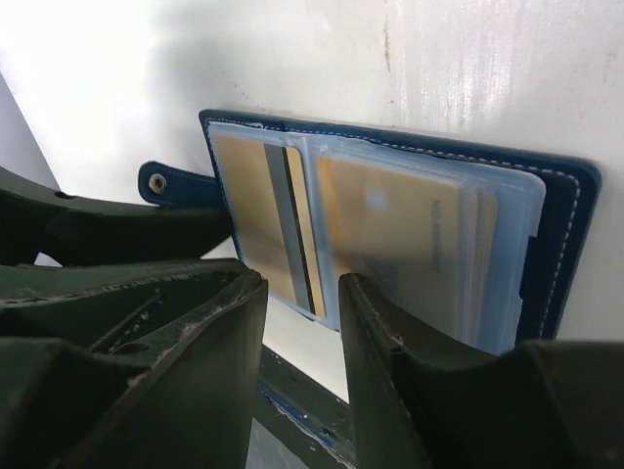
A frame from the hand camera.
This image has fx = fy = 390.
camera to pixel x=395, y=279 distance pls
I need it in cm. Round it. 14 cm.
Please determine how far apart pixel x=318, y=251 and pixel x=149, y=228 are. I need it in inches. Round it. 3 in.
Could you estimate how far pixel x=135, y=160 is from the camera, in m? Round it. 0.28 m.
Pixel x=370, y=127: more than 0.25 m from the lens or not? Nope.
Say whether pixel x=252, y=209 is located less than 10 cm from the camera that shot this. Nope.
